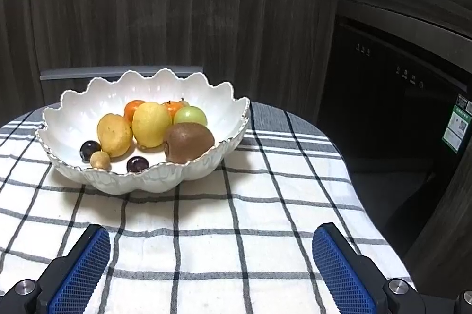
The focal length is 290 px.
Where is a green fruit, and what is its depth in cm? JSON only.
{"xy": [191, 115], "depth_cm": 39.1}
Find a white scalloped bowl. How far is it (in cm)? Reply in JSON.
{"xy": [74, 113], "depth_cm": 40.9}
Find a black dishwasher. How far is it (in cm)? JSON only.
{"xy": [409, 86], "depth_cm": 46.2}
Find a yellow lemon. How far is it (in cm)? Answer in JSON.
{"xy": [152, 123], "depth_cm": 37.0}
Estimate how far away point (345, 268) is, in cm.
7.9
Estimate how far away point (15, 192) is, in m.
0.308
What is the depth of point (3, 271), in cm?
21.0
